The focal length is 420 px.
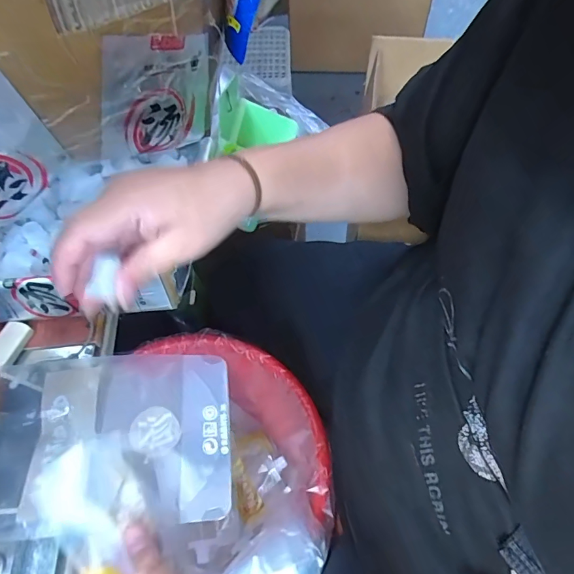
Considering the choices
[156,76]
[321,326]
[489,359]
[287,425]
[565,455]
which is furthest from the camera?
[287,425]

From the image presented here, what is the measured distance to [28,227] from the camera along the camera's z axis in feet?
1.358

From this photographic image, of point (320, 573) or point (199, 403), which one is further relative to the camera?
point (320, 573)

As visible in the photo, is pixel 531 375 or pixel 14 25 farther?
pixel 14 25

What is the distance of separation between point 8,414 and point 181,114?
316 millimetres

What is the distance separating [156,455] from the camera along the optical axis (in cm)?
29.1

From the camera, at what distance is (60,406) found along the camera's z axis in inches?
11.73

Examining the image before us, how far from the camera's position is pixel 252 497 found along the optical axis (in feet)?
2.199

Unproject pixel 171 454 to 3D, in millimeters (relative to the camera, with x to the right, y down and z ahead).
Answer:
(-81, 117, 293)

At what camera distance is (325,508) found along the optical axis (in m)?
0.474

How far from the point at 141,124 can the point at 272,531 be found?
449 millimetres

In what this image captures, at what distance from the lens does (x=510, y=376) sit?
21.5 centimetres

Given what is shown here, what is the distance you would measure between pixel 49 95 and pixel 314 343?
402mm

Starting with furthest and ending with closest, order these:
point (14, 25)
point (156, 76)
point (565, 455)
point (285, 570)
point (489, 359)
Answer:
point (285, 570) → point (156, 76) → point (14, 25) → point (489, 359) → point (565, 455)

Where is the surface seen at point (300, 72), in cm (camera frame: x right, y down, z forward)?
(5.5, -87.4, 171.2)

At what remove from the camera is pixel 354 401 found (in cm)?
36.6

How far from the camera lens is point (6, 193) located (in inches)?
14.50

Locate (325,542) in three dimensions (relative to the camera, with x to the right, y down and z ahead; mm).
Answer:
(42, 274, 449)

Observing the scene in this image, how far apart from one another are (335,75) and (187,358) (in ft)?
5.892

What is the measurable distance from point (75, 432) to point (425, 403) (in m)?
0.242

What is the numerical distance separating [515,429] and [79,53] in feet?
1.294

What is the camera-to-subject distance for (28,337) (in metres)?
0.391

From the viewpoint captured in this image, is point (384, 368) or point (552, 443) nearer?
point (552, 443)
